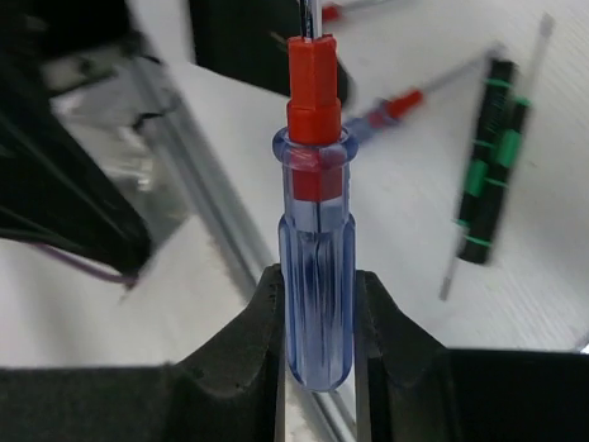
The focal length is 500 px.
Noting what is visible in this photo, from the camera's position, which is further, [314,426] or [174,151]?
[174,151]

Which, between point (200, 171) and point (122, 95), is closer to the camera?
point (200, 171)

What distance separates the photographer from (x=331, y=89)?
11.2 centimetres

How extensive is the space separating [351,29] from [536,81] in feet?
0.443

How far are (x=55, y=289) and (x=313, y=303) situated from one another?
0.512m

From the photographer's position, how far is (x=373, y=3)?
33.6 cm

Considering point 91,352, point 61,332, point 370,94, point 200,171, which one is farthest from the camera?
point 61,332

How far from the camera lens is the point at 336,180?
0.117 meters

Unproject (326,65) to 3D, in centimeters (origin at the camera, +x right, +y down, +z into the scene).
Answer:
(0.7, -3.4, 10.8)

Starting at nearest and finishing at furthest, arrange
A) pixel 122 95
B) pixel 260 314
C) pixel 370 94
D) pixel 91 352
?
pixel 260 314 < pixel 370 94 < pixel 122 95 < pixel 91 352

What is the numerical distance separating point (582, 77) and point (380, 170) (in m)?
0.131

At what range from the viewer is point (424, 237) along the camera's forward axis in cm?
31.3

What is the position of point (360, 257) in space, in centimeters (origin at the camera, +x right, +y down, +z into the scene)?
(4.6, 2.5, 34.2)

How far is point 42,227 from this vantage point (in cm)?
12.7

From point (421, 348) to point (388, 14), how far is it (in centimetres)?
29.6

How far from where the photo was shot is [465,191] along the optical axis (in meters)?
0.288

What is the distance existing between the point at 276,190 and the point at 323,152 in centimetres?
27.3

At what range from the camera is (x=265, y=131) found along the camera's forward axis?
0.393 m

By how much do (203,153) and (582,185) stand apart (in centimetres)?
29.5

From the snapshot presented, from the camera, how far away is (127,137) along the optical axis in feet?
1.527

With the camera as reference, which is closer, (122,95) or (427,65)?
(427,65)

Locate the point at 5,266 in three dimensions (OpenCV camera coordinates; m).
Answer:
(-0.353, 0.055, 0.633)

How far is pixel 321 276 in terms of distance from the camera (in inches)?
5.05
